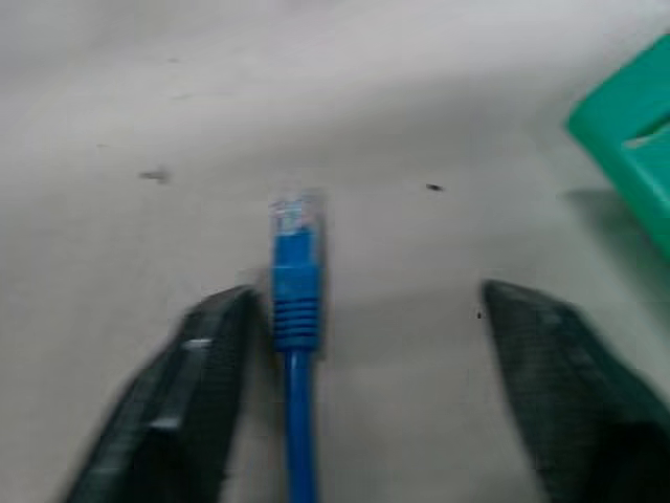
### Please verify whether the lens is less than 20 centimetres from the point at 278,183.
yes

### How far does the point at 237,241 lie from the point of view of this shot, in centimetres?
The depth is 11.5 centimetres.

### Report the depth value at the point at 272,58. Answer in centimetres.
About 15.2 centimetres.

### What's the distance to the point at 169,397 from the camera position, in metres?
Close to 0.064 metres.

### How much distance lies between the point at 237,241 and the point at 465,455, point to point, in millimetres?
Looks like 77 millimetres.

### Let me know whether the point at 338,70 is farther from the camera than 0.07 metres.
yes

